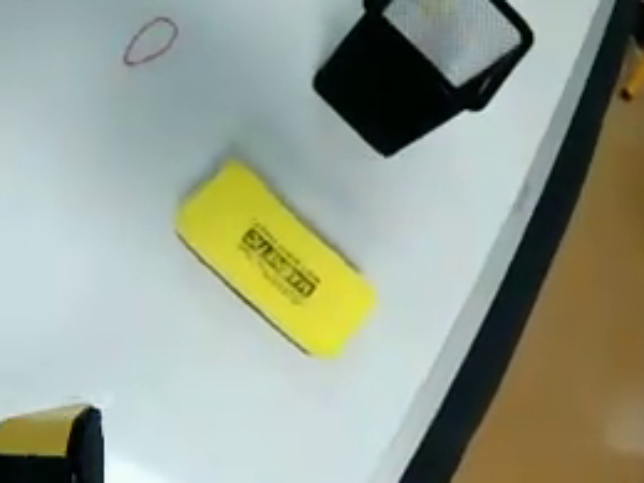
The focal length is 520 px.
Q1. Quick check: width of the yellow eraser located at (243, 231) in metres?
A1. 0.048 m

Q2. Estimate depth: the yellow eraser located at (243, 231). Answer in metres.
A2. 0.259 m

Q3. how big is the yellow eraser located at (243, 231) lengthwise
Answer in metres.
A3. 0.110 m

